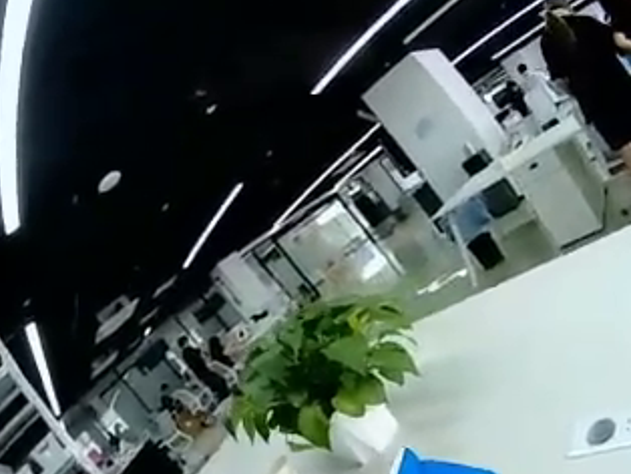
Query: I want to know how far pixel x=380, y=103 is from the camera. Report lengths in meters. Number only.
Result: 5.507
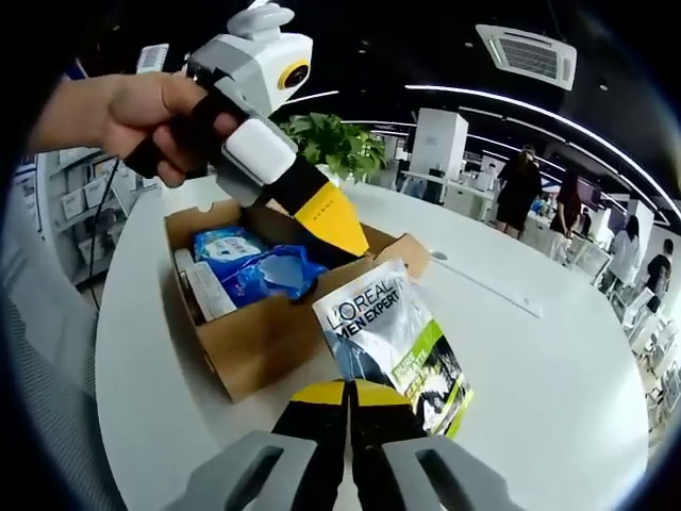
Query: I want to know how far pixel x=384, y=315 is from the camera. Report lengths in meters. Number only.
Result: 0.130
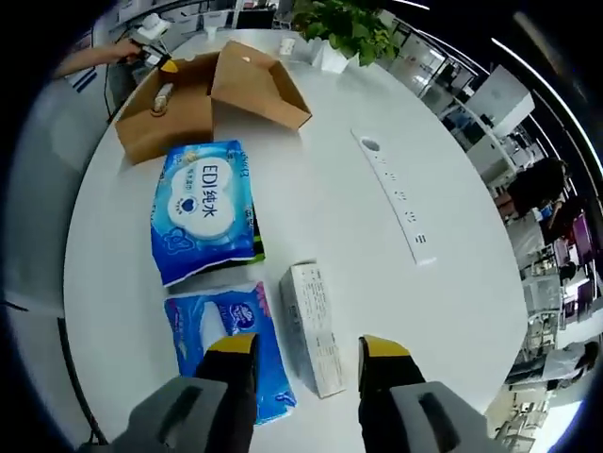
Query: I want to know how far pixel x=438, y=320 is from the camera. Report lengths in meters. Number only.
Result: 0.256
